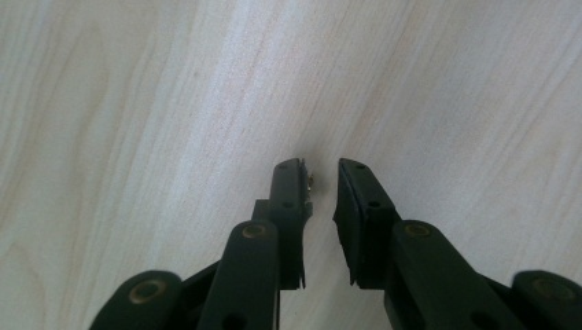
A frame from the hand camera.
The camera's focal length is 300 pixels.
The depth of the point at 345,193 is 8.9 cm.
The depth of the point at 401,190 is 12.2 cm.
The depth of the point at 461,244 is 12.6 cm.
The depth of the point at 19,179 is 12.0 cm.
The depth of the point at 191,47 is 11.3 cm.
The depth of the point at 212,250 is 12.6 cm.
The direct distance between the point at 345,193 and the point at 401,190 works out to 4.4 cm.
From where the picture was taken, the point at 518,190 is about 12.2 cm away.
